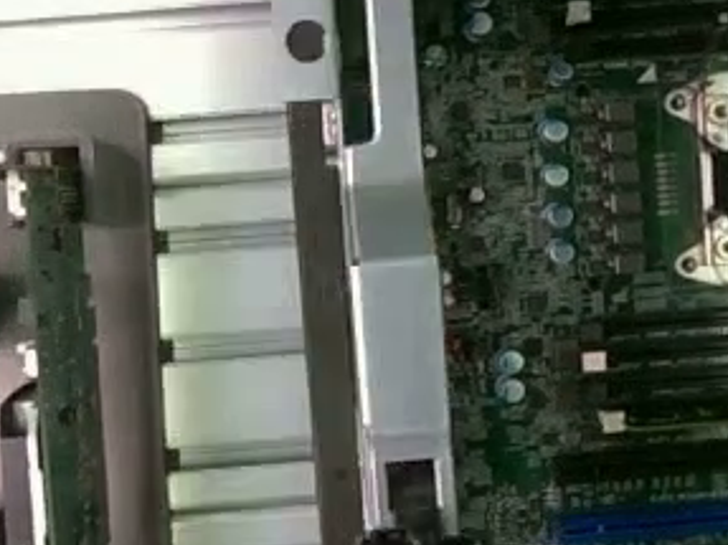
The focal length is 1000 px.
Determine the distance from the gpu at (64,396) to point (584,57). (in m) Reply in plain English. Measured point to point, the gpu at (64,396) and point (584,57) are 0.20 m apart.
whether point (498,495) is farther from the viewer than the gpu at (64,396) Yes.
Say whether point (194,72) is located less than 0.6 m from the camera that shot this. Yes.
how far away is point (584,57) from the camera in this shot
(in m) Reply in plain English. In camera coordinates, point (584,57) has a depth of 0.34 m.
